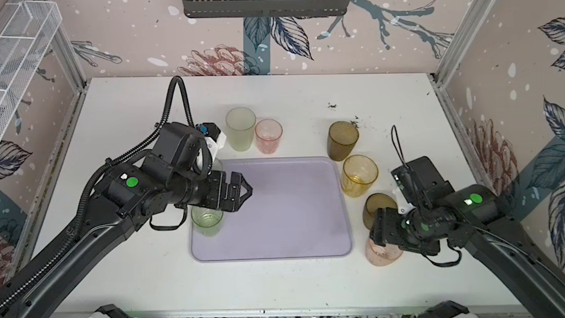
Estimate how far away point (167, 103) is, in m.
0.574
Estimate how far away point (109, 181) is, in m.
0.509
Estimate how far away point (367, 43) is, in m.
1.184
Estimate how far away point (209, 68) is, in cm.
124.2
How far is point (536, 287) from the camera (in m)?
0.449
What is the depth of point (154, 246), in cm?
87.9
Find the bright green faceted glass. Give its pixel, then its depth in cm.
(208, 221), 91.4 cm
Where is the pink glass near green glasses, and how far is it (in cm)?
(268, 132), 105.6 cm
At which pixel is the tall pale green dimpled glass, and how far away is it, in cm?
(240, 121), 98.6 cm
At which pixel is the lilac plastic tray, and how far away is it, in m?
(290, 208), 0.943 m
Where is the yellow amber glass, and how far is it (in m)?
(359, 172), 0.981 m
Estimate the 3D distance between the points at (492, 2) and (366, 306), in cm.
84.2
